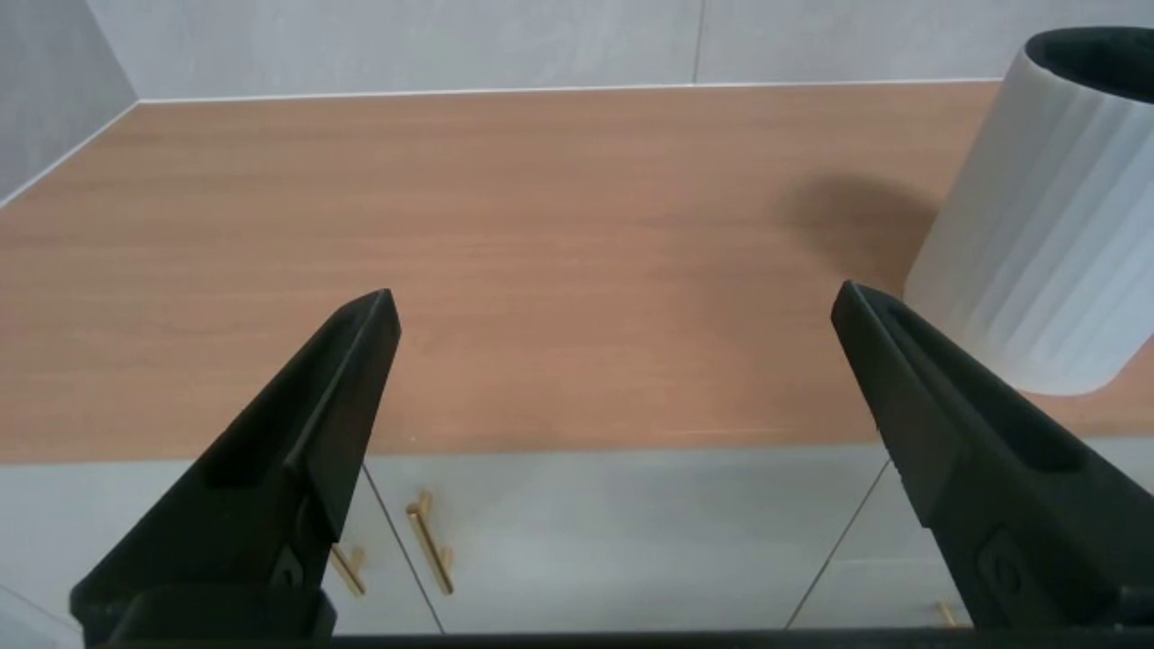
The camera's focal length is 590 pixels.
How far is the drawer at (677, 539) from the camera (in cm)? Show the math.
True size ≈ 40.1 cm
Endpoints: (404, 546), (839, 536)
Apparent size = √((839 − 404)² + (546 − 536)²) = 435 px
Distance = focal length × true size / apparent size = 590 × 40.1 / 435 = 54.4 cm
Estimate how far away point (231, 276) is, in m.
0.52
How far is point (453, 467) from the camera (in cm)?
40.1
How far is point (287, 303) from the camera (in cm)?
49.7
